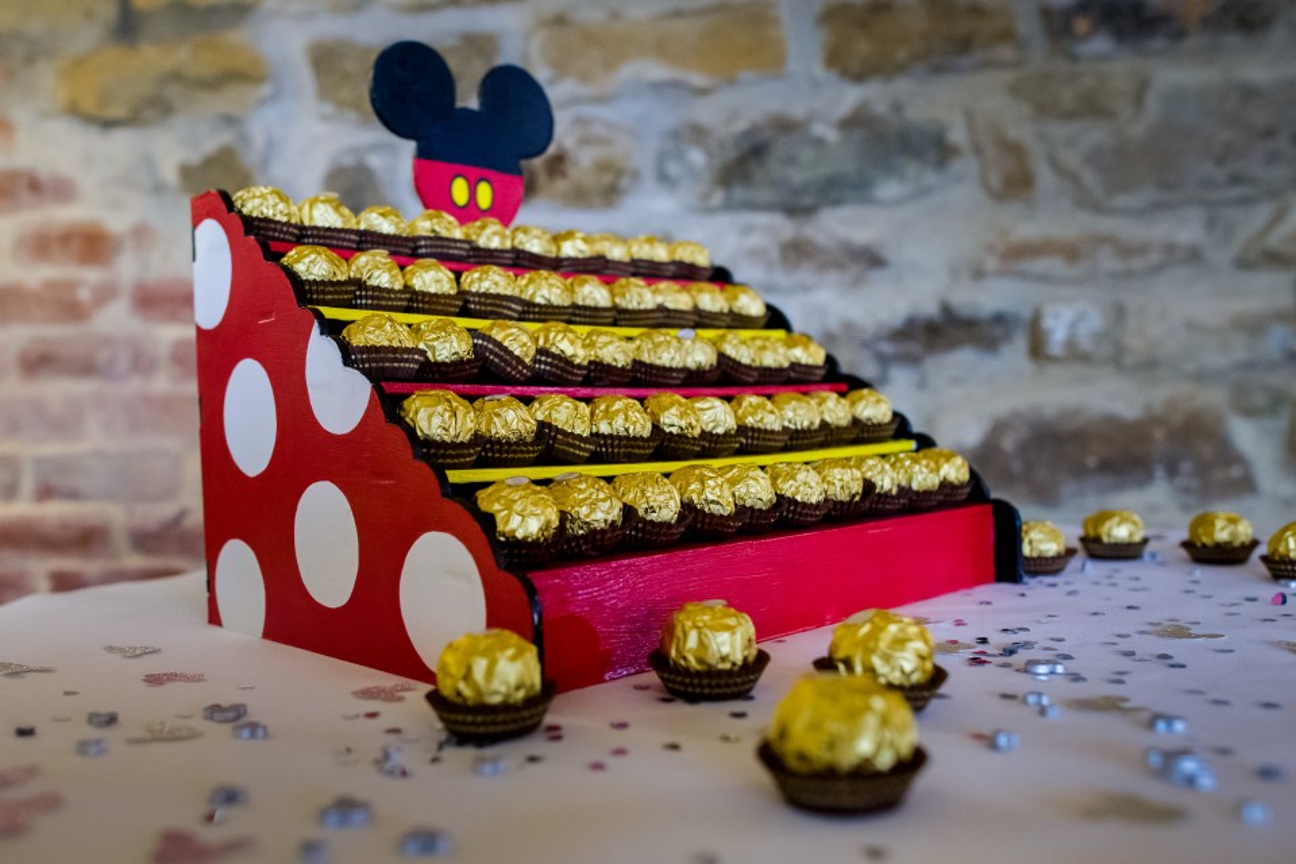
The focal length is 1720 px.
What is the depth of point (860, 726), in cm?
38.9
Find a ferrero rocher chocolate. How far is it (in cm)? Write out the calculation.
Pixel: (843, 726)
Opposite edges: (770, 724), (917, 729)
Span in pixels = √((917 − 770)² + (729 − 724)²) = 147 px
Real span ≈ 3.3 cm
Distance from the camera = focal length × real span / span in pixels = 1720 × 3.3 / 147 = 38.6 cm
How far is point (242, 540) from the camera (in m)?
0.572
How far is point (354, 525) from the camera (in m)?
0.521
